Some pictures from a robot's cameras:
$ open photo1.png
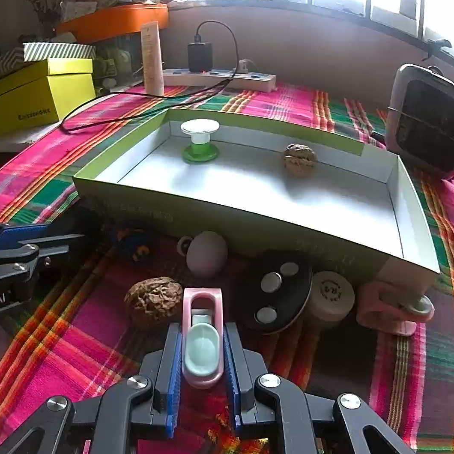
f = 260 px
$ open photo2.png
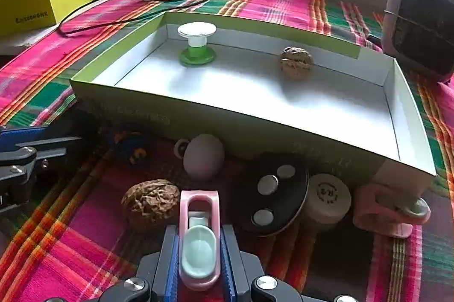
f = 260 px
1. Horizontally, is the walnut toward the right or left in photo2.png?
Left.
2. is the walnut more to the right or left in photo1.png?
Left.
